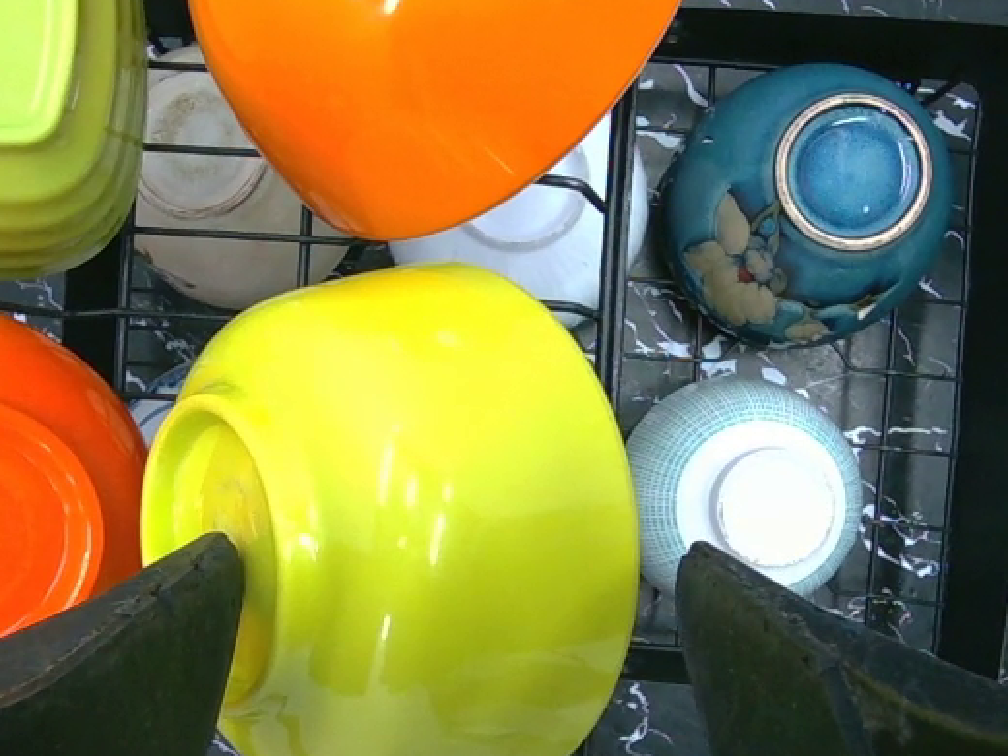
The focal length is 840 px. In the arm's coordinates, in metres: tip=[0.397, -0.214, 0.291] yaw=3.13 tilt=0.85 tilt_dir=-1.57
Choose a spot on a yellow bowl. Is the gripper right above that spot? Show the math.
Yellow bowl: at (390, 439)
Where the gripper would land: (455, 547)
Gap right in the image ≈ -0.010 m
Gap up in the image ≈ 0.020 m
Image right, in the arm's axes = (cos(yaw), sin(yaw)) = (cos(3.13), sin(3.13)) = (-1.000, 0.012)
Image up, in the arm's axes = (-sin(yaw), cos(yaw)) = (-0.012, -1.000)
Move = gap right × image right + gap up × image up = -0.010 × (-1.000, 0.012) + 0.020 × (-0.012, -1.000) = (0.010, -0.020) m
New position = tip + move = (0.397, -0.214) + (0.010, -0.020) = (0.407, -0.234) m
Distance to move = √(0.010² + (-0.020)²) = 0.022 m
Lined up (within 0.02 m)? 0.022 ≥ 0.02, so no
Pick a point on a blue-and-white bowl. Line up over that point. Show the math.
Blue-and-white bowl: at (739, 454)
Where the gripper would land: (455, 547)
Gap right in the image ≈ 0.111 m
Gap up in the image ≈ 0.011 m
Image right, in the arm's axes = (cos(yaw), sin(yaw)) = (cos(3.13), sin(3.13)) = (-1.000, 0.012)
Image up, in the arm's axes = (-sin(yaw), cos(yaw)) = (-0.012, -1.000)
Move = gap right × image right + gap up × image up = 0.111 × (-1.000, 0.012) + 0.011 × (-0.012, -1.000) = (-0.111, -0.010) m
New position = tip + move = (0.397, -0.214) + (-0.111, -0.010) = (0.286, -0.224) m
Distance to move = √((-0.111)² + (-0.010)²) = 0.111 m
Lined up to begin with (within 0.02 m)? 0.111 ≥ 0.02, so no
